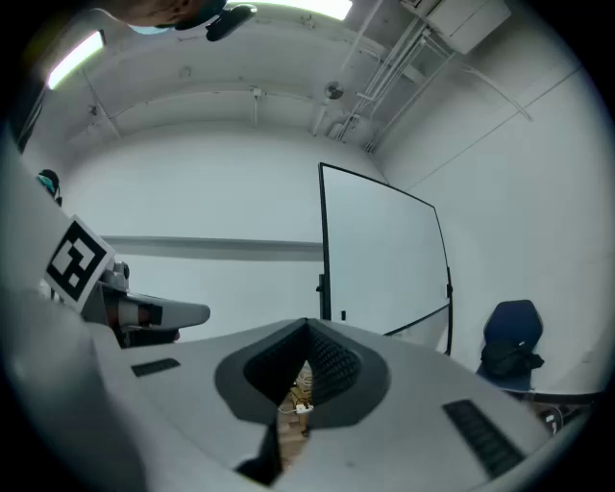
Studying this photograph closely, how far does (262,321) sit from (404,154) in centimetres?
246.9

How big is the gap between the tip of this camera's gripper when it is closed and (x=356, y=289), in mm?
539

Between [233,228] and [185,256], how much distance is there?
0.517m

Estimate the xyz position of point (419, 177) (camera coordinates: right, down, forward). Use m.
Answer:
(1.286, -0.782, 1.354)

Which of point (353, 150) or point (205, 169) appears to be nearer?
point (205, 169)

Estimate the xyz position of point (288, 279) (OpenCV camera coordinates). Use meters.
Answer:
(-0.180, 0.313, 1.282)

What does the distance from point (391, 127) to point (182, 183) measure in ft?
8.802

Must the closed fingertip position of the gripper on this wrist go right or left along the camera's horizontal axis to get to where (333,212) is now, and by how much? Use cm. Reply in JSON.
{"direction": "right", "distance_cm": 11.9}

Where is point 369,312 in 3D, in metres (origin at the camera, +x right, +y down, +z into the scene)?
(0.270, 0.304, 0.583)

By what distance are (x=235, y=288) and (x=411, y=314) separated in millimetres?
1272

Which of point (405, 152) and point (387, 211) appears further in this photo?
point (405, 152)

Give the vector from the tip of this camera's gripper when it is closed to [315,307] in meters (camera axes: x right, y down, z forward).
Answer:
(0.072, 0.540, 1.181)

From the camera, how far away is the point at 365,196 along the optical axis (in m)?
0.738

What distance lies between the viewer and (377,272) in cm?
64.6

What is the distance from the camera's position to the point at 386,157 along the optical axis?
1.775 m

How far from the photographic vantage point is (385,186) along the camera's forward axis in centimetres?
83.7

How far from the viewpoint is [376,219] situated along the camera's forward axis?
0.725m

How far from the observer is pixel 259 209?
1.204 metres

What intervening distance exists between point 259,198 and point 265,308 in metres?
0.967

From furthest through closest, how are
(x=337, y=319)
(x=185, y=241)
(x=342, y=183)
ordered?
(x=185, y=241) → (x=342, y=183) → (x=337, y=319)

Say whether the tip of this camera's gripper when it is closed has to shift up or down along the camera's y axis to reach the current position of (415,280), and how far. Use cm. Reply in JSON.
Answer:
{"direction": "down", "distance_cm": 16.2}

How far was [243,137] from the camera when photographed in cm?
135.5

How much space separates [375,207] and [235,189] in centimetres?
114.5

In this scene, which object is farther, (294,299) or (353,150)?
(353,150)

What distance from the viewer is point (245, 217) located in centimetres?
114.5

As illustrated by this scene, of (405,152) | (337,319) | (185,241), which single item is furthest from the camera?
(405,152)

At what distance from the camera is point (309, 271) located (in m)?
1.364
